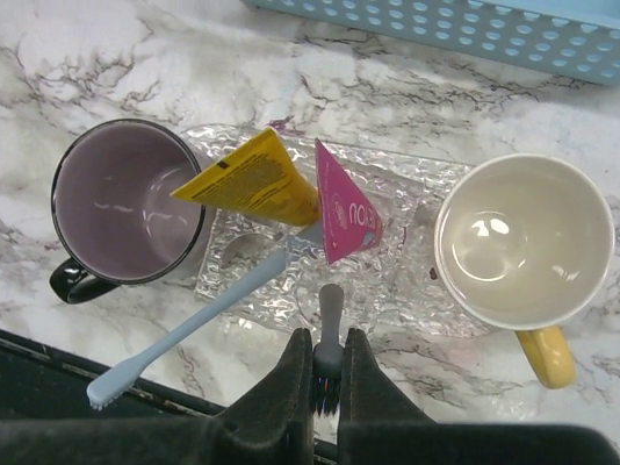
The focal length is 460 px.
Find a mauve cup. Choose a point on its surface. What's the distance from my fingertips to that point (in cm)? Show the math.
Where the fingertips would meet: at (336, 342), depth ≈ 14.9 cm
Mauve cup: at (127, 233), depth ≈ 30.1 cm
Forward = object depth − fingertip depth = 30.1 − 14.9 = 15.2 cm
Right of the fingertips ≈ -14.5 cm
Down from the fingertips ≈ -5.2 cm
Distance = √(forward² + right² + down²) = √(15.2² + (-14.5)² + (-5.2)²) = 21.6 cm
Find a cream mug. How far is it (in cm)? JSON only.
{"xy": [525, 226], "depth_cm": 28.7}
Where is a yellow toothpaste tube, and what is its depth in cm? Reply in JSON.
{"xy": [256, 180], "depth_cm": 19.5}
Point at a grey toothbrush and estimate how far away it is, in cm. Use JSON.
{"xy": [107, 388], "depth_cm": 18.8}
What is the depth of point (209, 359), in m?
0.34
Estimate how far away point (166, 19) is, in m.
0.33
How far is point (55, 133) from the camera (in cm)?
34.2
